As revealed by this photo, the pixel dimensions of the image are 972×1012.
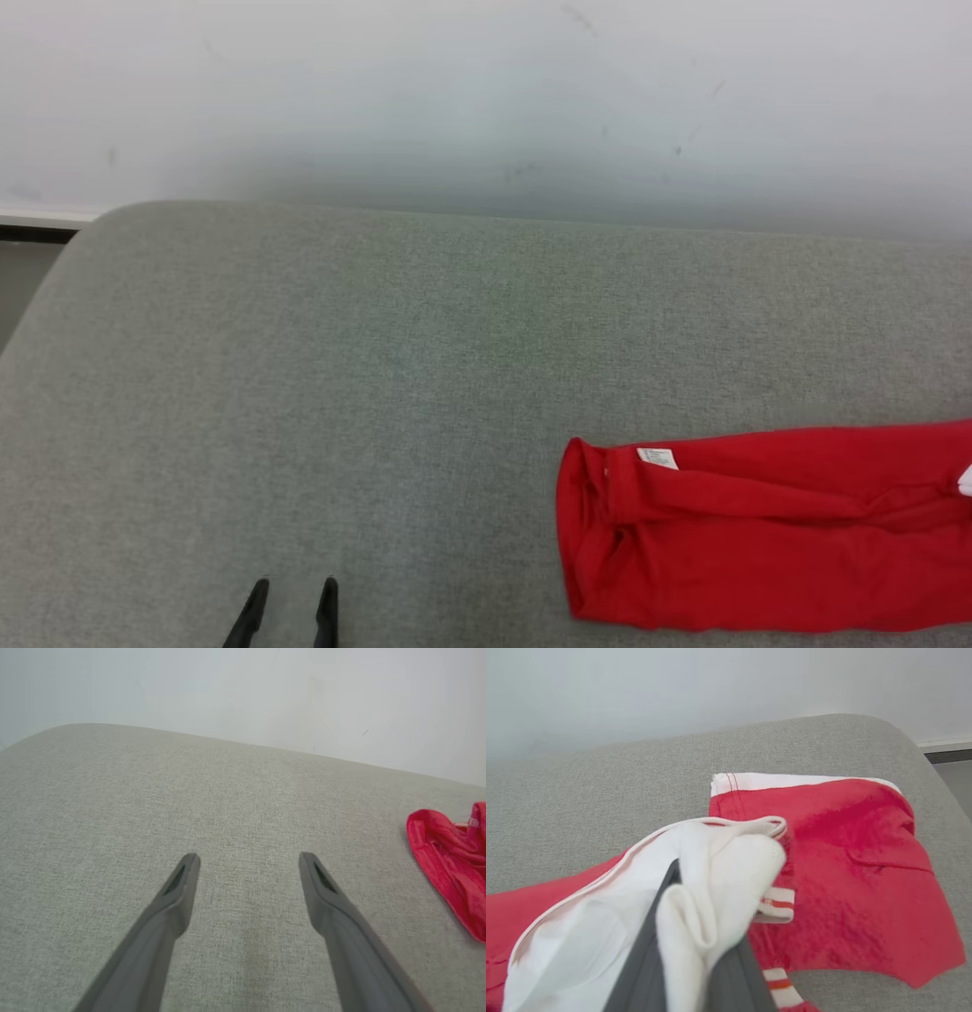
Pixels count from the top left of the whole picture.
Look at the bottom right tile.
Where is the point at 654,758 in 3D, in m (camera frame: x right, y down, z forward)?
(-0.090, -0.085, 0.334)

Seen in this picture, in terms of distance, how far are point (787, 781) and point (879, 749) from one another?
136 mm

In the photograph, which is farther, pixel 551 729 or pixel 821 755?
pixel 551 729

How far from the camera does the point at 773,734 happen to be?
34.2 cm

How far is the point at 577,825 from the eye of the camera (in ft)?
0.90

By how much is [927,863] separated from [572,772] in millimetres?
369

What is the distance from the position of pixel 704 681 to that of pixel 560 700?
298 mm

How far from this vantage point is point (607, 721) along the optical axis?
59.0 centimetres

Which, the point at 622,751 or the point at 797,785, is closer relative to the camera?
the point at 797,785

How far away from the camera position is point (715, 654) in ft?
1.63

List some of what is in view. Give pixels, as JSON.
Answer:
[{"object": "garment", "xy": [726, 872]}]

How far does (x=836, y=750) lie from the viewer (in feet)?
1.03

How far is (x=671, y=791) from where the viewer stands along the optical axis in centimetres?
29.7

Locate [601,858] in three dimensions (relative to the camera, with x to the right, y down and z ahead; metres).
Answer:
(-0.118, 0.027, 0.252)

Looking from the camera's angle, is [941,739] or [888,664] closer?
[888,664]

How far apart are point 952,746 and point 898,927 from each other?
30.78 inches

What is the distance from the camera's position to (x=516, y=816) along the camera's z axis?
0.29m

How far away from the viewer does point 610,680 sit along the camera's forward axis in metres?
0.52
